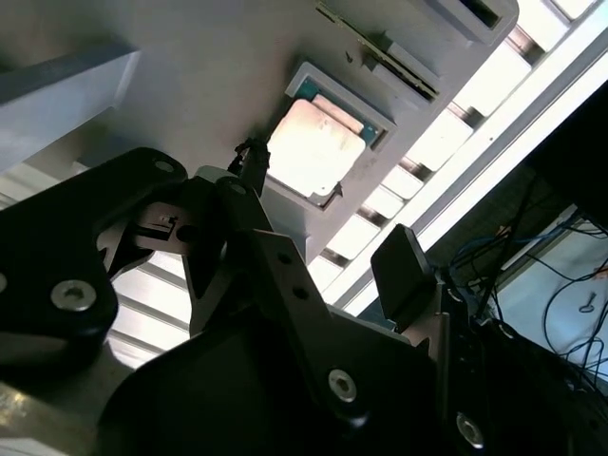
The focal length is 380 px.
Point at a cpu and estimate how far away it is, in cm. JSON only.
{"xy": [313, 146], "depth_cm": 18.9}
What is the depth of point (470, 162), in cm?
21.9
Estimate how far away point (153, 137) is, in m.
0.203
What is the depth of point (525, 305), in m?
1.264
